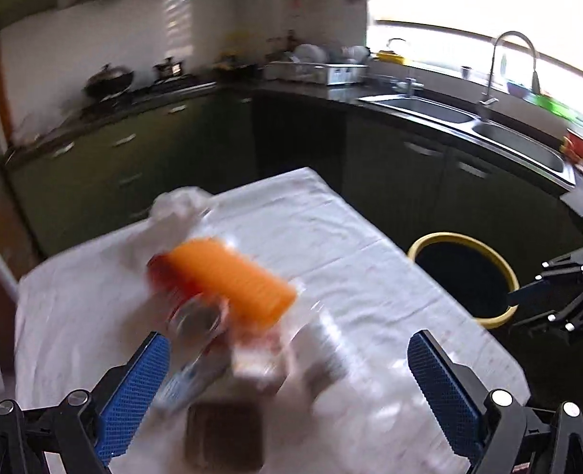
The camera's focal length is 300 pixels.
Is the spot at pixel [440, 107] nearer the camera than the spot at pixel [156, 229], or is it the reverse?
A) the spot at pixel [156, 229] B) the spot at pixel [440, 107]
A
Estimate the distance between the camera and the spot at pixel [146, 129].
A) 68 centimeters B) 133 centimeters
B
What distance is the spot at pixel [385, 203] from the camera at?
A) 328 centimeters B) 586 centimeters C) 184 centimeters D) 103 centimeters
D
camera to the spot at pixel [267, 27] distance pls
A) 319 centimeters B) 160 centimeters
B
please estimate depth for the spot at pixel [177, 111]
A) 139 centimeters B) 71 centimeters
A
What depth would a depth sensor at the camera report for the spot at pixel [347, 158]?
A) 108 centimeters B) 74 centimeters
A
